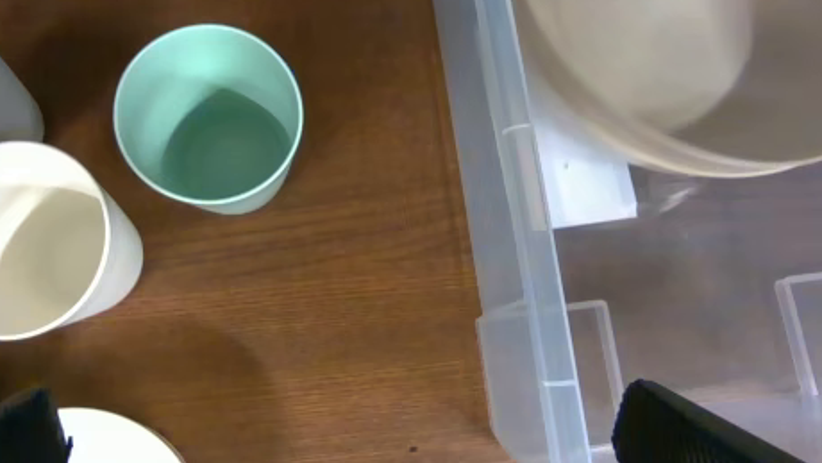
Operator: Suppose the picture is reflected across a vertical line. Would the white cup @ (25, 236) then sit to the right or left of the green cup @ (208, 99)?
Robot: Right.
Operator: Seen from the wrist camera, if the green cup @ (208, 99) were carried over to a box held by the gripper, which way would the green cup @ (208, 99) move, right or left?
Robot: Right.
Operator: Which of the white cup @ (25, 236) or the green cup @ (208, 99) has the larger y coordinate if y increases downward in the image?
Robot: The white cup.
Operator: To nudge the white cup @ (25, 236) with the gripper, which way should the gripper head, left or right, from the camera's view?
Robot: Left.
